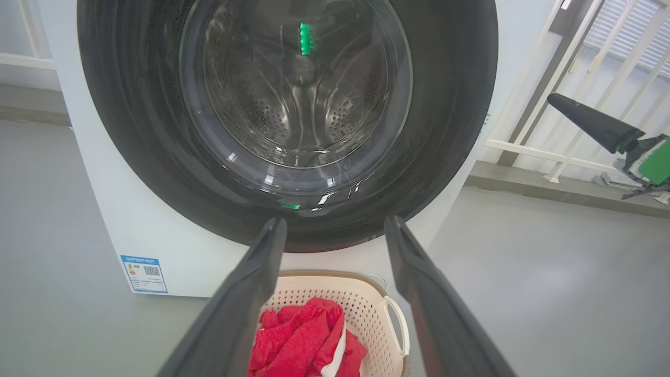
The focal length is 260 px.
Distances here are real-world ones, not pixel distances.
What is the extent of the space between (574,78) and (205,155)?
1.747 m

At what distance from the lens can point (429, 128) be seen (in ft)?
1.087

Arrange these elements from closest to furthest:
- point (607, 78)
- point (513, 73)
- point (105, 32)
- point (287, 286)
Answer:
1. point (105, 32)
2. point (513, 73)
3. point (287, 286)
4. point (607, 78)

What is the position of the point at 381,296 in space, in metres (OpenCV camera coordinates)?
(0.089, 0.216, 0.484)

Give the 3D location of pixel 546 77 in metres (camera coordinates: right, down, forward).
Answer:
(1.111, -0.554, 1.286)

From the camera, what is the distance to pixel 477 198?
1274mm

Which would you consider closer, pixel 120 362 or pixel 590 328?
pixel 120 362

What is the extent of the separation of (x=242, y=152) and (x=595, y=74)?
5.789ft

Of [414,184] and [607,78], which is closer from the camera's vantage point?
[414,184]

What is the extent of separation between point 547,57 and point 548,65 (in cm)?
4.4

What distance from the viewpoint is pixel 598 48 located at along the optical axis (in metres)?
1.156

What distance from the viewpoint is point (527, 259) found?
0.887 metres

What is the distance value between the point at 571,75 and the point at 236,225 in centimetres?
172.5

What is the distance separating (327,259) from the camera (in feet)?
1.605

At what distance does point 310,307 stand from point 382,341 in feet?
0.480

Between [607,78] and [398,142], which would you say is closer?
[398,142]

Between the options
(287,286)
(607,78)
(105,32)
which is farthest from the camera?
(607,78)

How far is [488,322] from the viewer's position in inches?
24.44

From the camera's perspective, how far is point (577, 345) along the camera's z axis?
608 millimetres

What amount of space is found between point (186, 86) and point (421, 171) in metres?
0.335

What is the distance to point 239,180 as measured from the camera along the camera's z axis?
389 millimetres

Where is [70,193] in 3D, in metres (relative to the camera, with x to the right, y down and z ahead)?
(-0.811, 0.033, 0.741)

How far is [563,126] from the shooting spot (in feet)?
4.571
